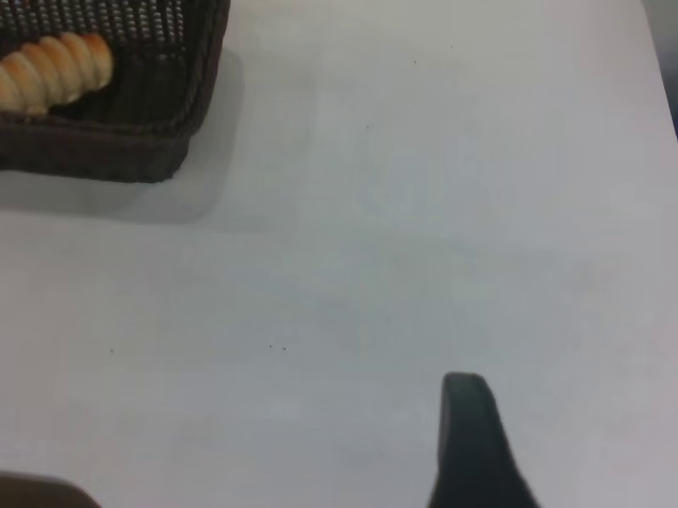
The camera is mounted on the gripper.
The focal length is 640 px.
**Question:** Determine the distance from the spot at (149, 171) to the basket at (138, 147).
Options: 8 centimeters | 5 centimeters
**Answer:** 5 centimeters

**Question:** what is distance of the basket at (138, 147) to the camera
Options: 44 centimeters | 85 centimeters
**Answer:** 44 centimeters

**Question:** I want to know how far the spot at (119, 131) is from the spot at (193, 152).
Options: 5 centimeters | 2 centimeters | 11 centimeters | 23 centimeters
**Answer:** 11 centimeters

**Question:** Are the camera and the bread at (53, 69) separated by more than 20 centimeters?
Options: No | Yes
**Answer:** Yes

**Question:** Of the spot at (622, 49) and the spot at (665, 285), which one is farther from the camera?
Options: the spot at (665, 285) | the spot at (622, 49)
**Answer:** the spot at (622, 49)

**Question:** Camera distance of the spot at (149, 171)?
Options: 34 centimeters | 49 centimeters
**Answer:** 49 centimeters

